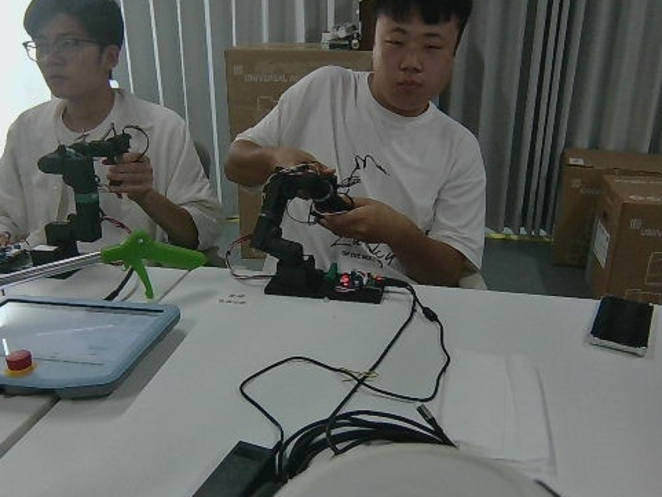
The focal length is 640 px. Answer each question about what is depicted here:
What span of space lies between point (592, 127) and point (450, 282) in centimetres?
202.0

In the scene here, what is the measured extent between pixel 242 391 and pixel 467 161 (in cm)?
83.2

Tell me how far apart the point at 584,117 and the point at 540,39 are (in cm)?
42.8

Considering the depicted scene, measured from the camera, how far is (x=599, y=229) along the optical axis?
2640 mm

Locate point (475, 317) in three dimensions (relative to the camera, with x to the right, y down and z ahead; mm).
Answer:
(226, 108, 993)

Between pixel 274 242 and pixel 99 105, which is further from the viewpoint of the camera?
pixel 99 105

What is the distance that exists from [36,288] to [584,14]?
8.623 ft

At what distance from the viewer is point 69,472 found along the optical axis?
684 millimetres

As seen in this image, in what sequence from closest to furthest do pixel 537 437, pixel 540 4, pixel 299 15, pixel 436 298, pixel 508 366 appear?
pixel 537 437 → pixel 508 366 → pixel 436 298 → pixel 540 4 → pixel 299 15

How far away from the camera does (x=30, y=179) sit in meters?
1.565

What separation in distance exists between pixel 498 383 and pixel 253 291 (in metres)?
0.452

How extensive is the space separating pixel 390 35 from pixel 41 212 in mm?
924

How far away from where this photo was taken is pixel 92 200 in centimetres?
113.8

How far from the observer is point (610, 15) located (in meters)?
2.833

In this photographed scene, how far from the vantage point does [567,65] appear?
2.922 meters

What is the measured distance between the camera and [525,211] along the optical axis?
10.614 ft

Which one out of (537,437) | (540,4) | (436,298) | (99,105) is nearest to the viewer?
(537,437)

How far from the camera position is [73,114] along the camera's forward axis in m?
1.525

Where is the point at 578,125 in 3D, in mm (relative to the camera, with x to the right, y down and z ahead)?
(1177, -582, 3027)

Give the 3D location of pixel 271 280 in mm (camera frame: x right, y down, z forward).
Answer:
(-101, 55, 1103)

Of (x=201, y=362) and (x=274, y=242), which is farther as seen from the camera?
(x=274, y=242)

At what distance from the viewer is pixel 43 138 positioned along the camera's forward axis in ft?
5.070

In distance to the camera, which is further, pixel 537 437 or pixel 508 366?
pixel 508 366
